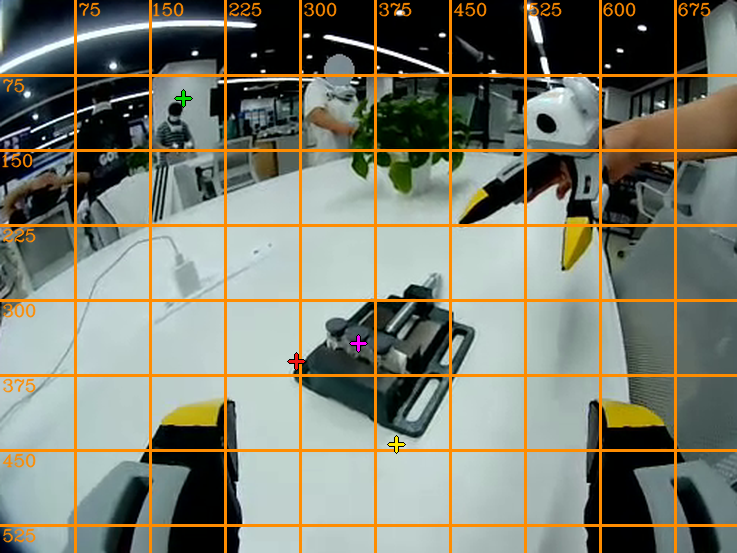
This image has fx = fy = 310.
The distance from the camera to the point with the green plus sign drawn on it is 4.205m.
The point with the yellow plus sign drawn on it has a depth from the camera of 0.219m.
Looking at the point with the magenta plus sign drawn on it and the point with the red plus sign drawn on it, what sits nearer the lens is the point with the magenta plus sign drawn on it.
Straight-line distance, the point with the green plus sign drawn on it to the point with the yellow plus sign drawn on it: 6.279m.
